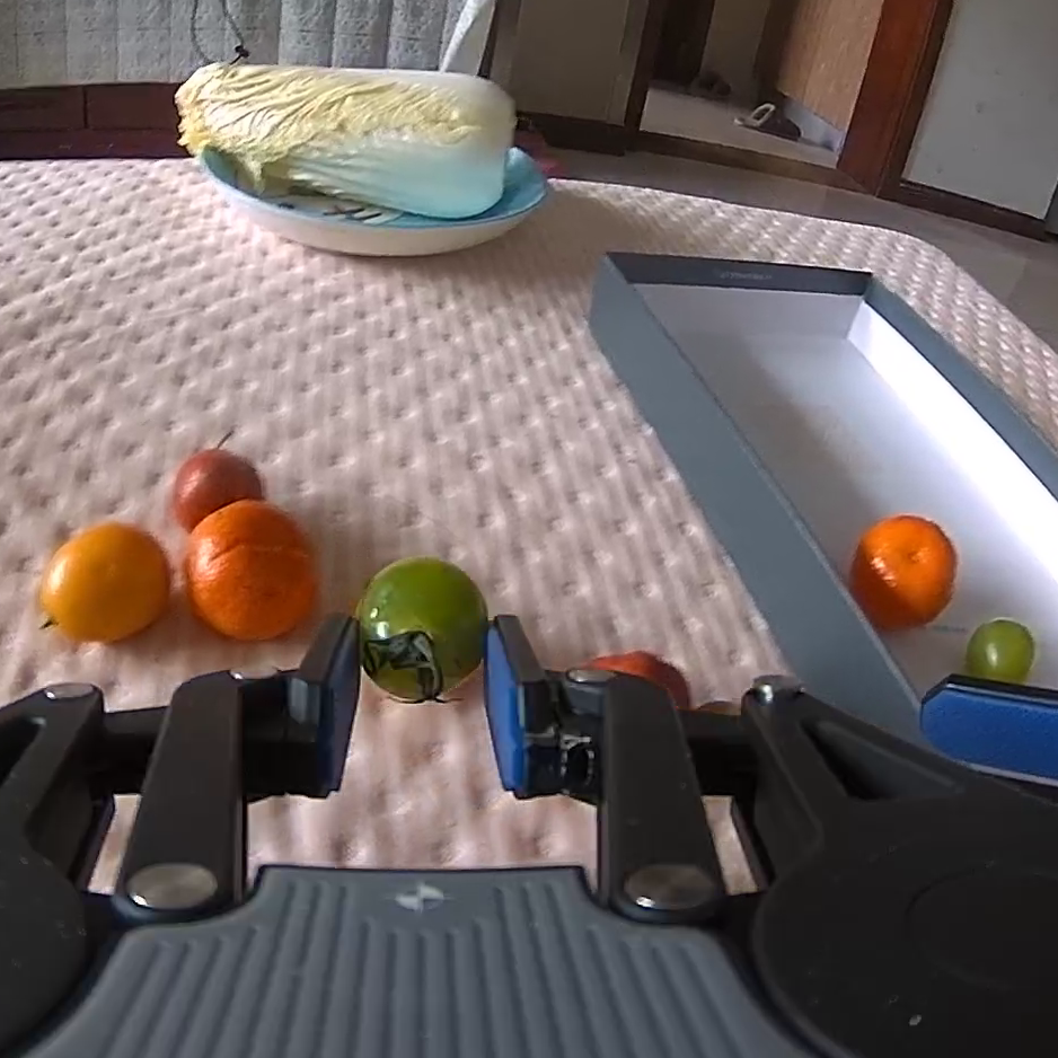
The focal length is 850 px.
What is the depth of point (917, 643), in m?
0.256
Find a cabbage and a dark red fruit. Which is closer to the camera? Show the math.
Cabbage: at (353, 137), depth ≈ 43.7 cm
Dark red fruit: at (214, 486), depth ≈ 25.0 cm
Depths: 25.0 < 43.7
Closer: dark red fruit
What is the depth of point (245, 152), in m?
0.455
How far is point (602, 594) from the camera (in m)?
0.268
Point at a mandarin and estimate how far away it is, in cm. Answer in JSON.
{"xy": [902, 571], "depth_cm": 24.5}
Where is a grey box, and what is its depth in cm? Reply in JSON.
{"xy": [708, 407], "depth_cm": 29.5}
